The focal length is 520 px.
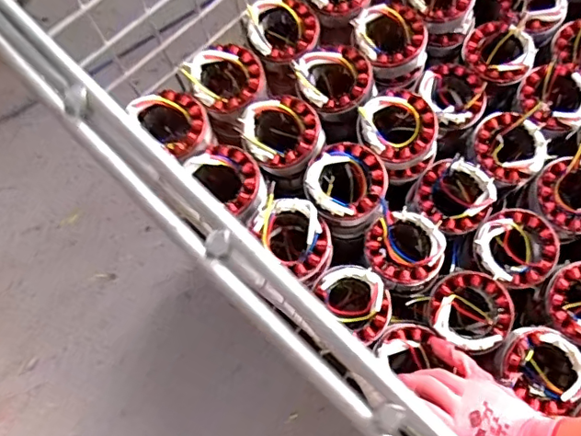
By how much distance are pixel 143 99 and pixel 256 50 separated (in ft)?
0.47

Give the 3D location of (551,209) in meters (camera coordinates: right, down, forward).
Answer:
(0.294, -0.010, 0.575)

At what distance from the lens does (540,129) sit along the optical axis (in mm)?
601

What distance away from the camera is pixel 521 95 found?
24.78 inches

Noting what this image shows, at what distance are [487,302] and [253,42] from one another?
1.327 ft

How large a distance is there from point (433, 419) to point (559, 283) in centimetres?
20.2

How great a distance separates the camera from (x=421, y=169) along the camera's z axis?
1.995 ft

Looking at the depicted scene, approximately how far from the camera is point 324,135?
2.003 ft

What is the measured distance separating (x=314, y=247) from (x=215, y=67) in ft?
0.85

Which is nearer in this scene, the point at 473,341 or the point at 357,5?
the point at 473,341

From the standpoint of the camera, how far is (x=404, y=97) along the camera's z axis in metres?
0.58

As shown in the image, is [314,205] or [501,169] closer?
[314,205]

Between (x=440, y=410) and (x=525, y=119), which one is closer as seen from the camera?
(x=440, y=410)

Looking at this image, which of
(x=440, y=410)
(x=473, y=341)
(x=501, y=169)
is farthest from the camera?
(x=501, y=169)

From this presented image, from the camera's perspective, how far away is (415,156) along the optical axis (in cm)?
56.8

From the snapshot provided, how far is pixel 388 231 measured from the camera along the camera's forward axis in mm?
587

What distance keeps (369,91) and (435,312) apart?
25.8cm

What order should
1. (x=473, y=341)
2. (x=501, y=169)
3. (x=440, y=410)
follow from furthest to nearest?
(x=501, y=169), (x=473, y=341), (x=440, y=410)

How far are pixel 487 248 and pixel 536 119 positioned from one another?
17.4 centimetres

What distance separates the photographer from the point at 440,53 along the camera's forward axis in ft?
2.21

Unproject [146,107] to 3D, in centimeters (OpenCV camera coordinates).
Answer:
(-15.6, -12.1, 57.4)

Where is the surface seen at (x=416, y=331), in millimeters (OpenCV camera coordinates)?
(134, 121, 547)

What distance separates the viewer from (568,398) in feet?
1.67
